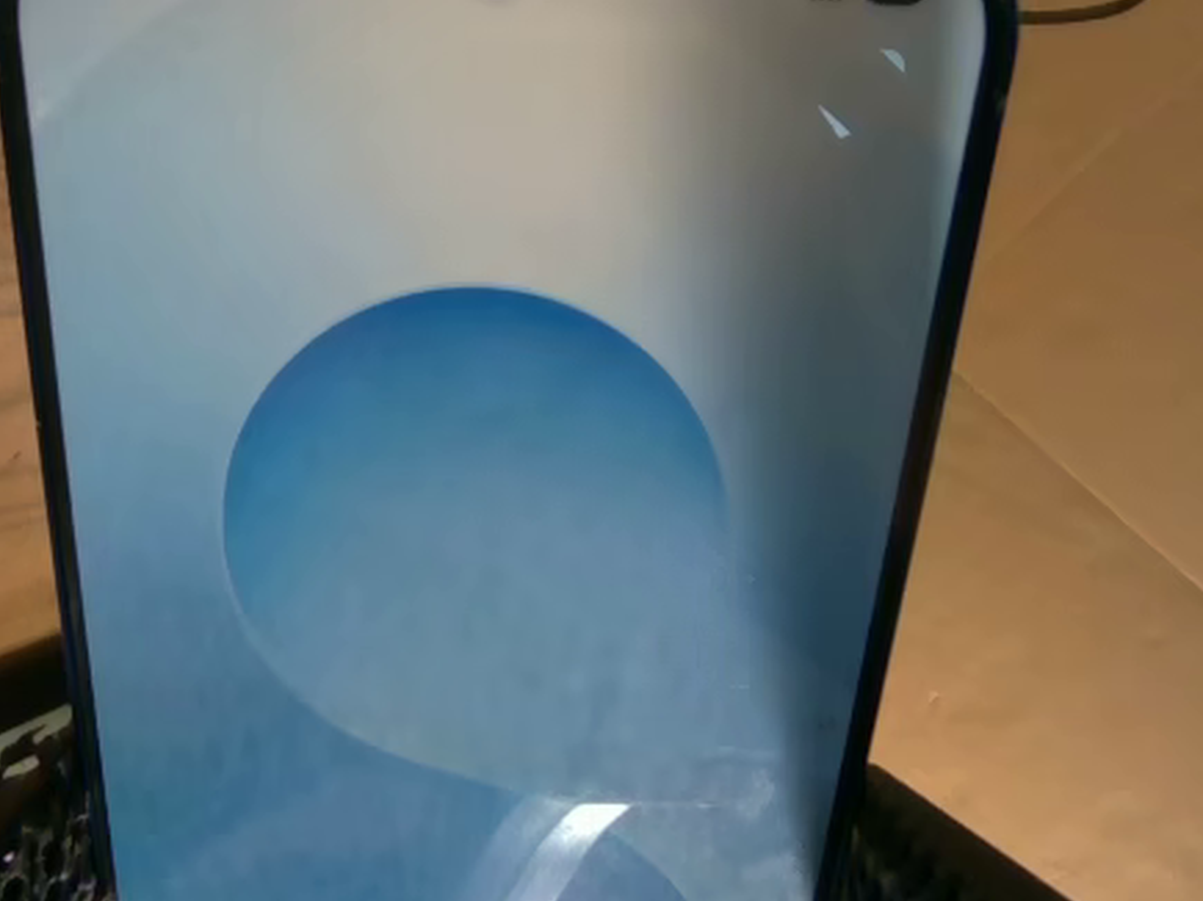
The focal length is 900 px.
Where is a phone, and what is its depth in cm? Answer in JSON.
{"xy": [499, 261], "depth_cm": 6.9}
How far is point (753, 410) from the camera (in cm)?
7.3
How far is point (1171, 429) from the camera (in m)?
0.677
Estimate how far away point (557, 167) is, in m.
0.067
